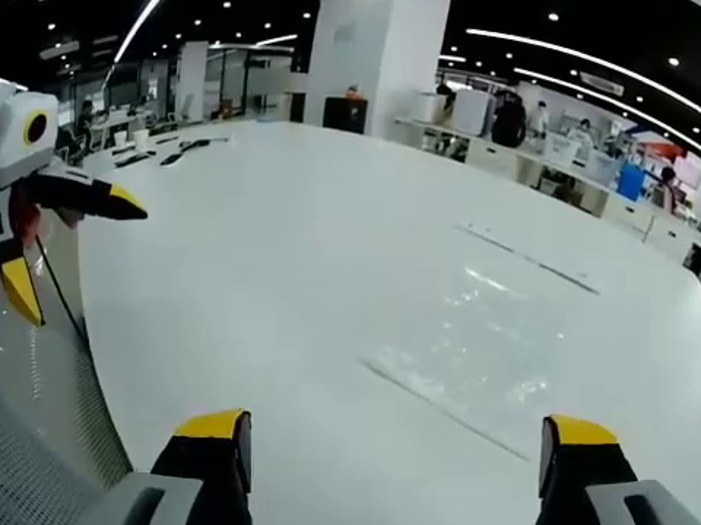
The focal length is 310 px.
sensor-to-pillar at pixel x=378, y=48 distance (millimetres): 2249
sensor-to-point x=346, y=369 distance (millimetres): 258
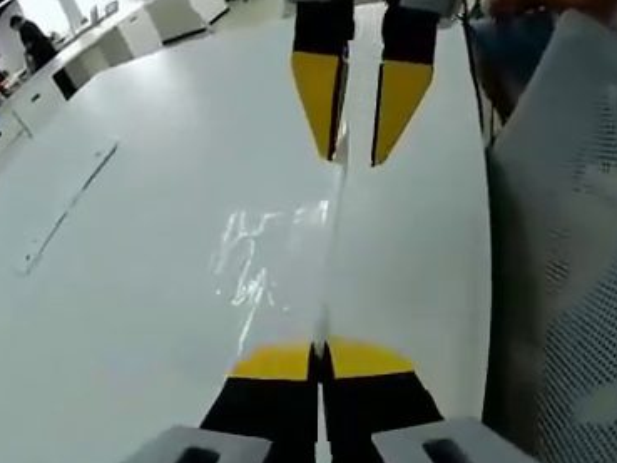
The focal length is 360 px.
sensor-to-white table at pixel x=71, y=325 distance (millimetres): 329
sensor-to-point x=214, y=171 distance (millimetres): 420
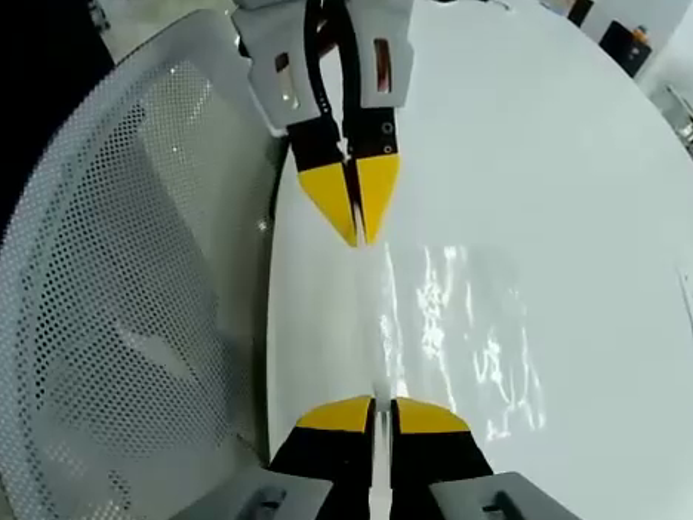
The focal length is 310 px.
sensor-to-bag at pixel x=476, y=335 distance (millimetres): 231
sensor-to-table at pixel x=601, y=163 distance (millimetres): 359
